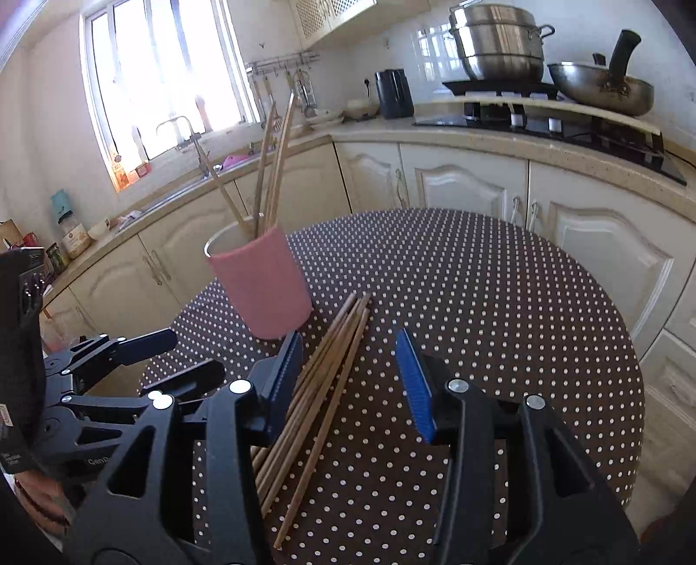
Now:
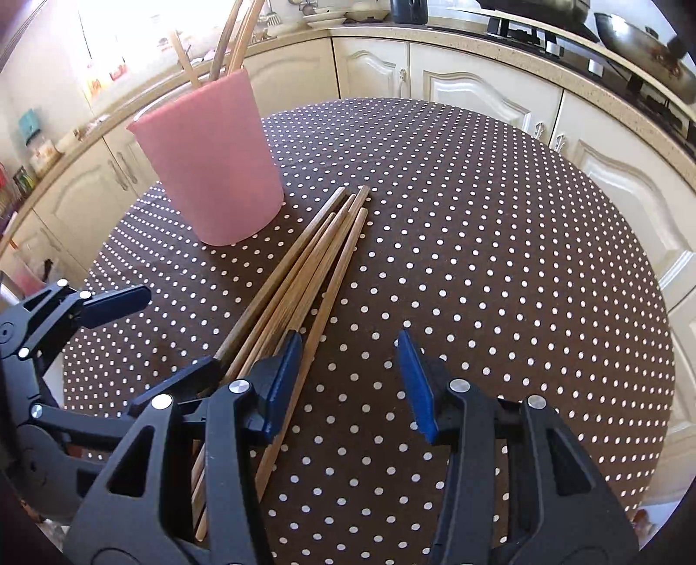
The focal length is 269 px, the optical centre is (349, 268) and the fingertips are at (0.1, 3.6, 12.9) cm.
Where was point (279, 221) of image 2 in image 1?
[310, 322]
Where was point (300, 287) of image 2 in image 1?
[329, 360]
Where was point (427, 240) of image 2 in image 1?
[422, 326]
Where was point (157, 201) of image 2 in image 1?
[211, 304]
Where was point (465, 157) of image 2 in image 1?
[448, 257]
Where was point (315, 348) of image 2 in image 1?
[337, 404]
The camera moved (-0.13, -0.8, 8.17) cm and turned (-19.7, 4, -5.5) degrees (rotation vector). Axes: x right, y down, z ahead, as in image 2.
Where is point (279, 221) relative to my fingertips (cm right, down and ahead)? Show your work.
Match in image 1: (310, 322)
Lens distortion: too large to triangulate
Depth by eye ≈ 18.1 cm
Right of the camera ≈ -4.9 cm
Down from the camera ≈ -3.2 cm
From the fingertips = (right, down, depth) - fingertips = (-4.9, -3.2, 18.1) - (0.1, 3.6, 12.9) = (-5.0, -6.8, 5.2) cm
Between the fingers? no
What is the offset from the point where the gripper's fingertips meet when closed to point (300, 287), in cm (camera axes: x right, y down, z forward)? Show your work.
Match in image 1: (329, 360)
Lens distortion: too large to triangulate
Depth by eye ≈ 14.0 cm
Right of the camera = (x - centre x) * depth / focal length = (300 - 349) * 14.0 / 269 = -2.6 cm
Down from the camera = (y - centre y) * depth / focal length = (287 - 268) * 14.0 / 269 = 1.0 cm
From the fingertips = (right, down, depth) - fingertips = (-2.6, 1.0, 14.0) - (0.1, 3.6, 12.9) = (-2.7, -2.6, 1.1) cm
Between the fingers? no
